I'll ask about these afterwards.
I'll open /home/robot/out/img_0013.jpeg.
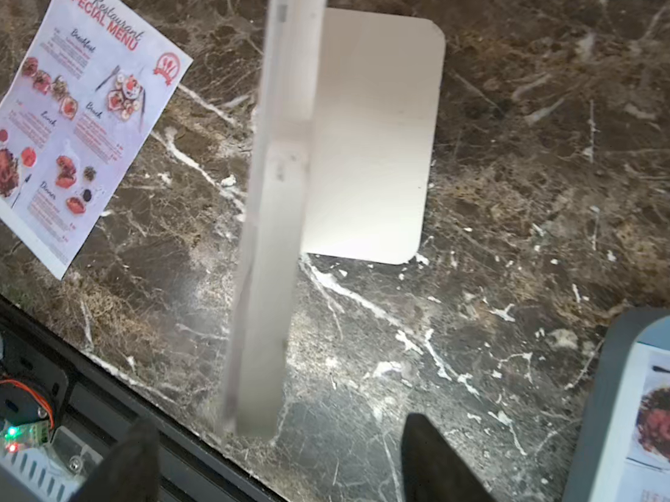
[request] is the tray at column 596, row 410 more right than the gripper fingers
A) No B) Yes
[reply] B) Yes
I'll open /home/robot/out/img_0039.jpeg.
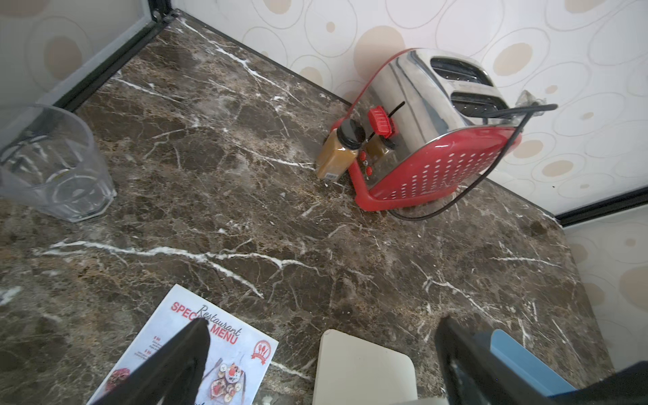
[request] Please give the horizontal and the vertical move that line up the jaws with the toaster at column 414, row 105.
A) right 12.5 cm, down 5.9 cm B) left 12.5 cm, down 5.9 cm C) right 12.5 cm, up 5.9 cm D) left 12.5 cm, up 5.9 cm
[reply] C) right 12.5 cm, up 5.9 cm
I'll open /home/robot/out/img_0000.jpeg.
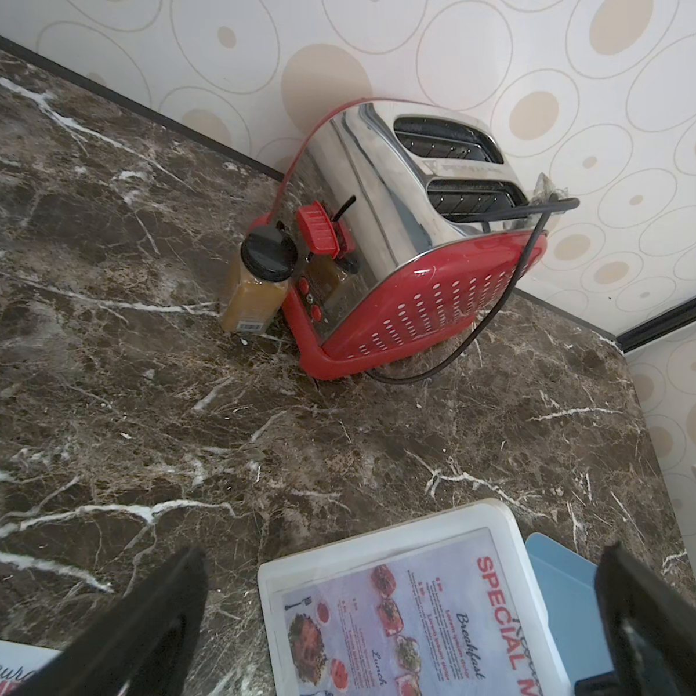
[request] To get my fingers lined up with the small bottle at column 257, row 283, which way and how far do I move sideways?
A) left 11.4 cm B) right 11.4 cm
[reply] A) left 11.4 cm
